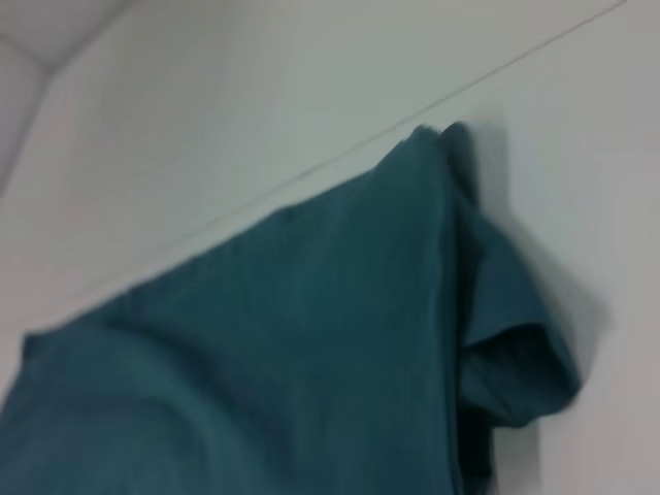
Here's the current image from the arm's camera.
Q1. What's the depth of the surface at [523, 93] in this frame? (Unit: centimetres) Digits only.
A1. 36

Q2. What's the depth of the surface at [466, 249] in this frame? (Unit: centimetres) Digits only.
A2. 31

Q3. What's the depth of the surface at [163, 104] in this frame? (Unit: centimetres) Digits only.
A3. 73

